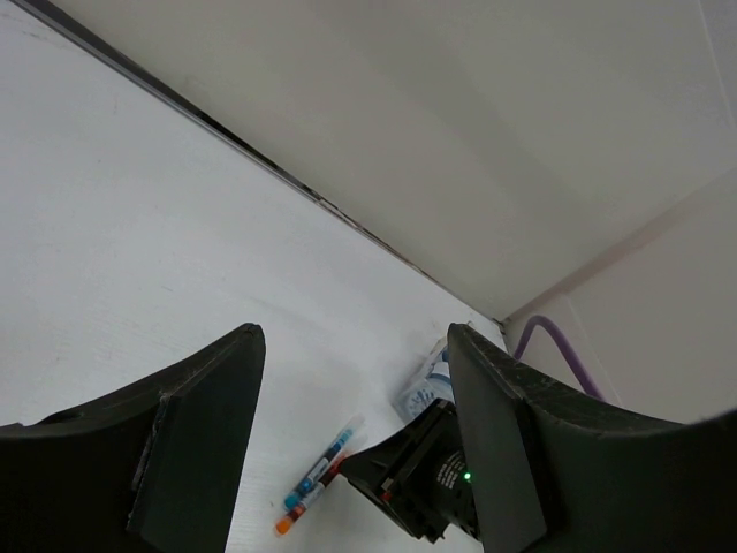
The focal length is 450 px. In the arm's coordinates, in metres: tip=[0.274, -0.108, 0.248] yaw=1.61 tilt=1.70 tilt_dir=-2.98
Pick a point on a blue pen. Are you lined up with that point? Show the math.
Blue pen: pixel (343, 437)
Where the gripper would land if lowered straight down: (80, 533)
Gap right in the picture ≈ 0.200 m
Gap up in the picture ≈ 0.145 m
Picture right, in the arm's axes = (cos(yaw), sin(yaw)) = (cos(1.61), sin(1.61)) = (-0.039, 0.999)
Picture up, in the arm's axes = (-sin(yaw), cos(yaw)) = (-0.999, -0.039)
Move = gap right × picture right + gap up × picture up = 0.200 × (-0.039, 0.999) + 0.145 × (-0.999, -0.039) = (-0.153, 0.194) m
Goal = tip + move = (0.274, -0.108) + (-0.153, 0.194) = (0.121, 0.086) m
Length of the move = √((-0.153)² + 0.194²) = 0.247 m
Lined up (within 0.02 m)? 0.247 ≥ 0.02, so no
